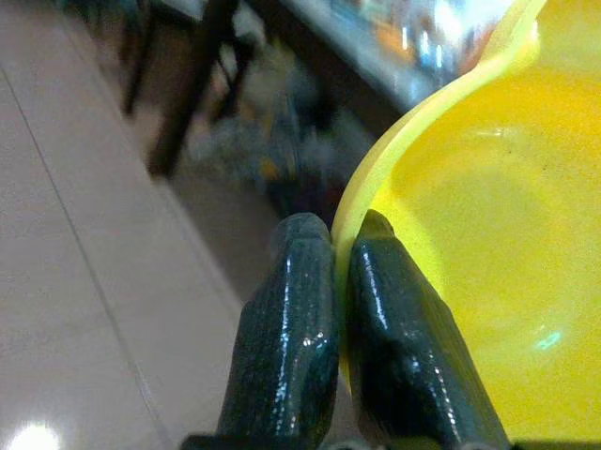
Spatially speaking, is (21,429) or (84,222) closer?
(21,429)

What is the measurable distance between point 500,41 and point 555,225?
0.252ft

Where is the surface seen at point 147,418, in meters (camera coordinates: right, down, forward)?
(-0.309, 0.401, 0.759)

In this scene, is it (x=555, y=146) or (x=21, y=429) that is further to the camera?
(x=21, y=429)

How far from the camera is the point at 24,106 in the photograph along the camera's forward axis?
3.657 ft

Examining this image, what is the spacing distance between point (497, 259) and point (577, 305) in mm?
37

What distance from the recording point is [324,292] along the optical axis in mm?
63

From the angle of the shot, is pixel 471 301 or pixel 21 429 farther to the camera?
pixel 21 429

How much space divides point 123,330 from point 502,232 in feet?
2.900

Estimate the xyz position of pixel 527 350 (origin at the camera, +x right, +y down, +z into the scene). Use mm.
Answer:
(83, 48, 139)

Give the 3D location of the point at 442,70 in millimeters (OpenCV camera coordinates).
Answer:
(307, -323, 822)

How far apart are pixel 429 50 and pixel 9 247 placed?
101.3cm

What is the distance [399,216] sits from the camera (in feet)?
0.405

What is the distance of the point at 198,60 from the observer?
96.7 cm

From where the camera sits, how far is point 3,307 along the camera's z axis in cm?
75.2

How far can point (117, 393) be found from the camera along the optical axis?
75.9 centimetres

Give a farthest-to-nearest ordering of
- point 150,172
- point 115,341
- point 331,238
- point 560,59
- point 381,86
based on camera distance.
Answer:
point 150,172 → point 115,341 → point 381,86 → point 560,59 → point 331,238

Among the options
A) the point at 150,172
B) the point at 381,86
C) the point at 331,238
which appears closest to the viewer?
the point at 331,238

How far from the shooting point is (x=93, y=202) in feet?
3.347

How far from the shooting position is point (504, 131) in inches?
5.03

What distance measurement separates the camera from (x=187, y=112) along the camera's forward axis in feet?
3.503

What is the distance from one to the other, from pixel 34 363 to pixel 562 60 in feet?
2.957

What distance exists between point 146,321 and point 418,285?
3.054 feet
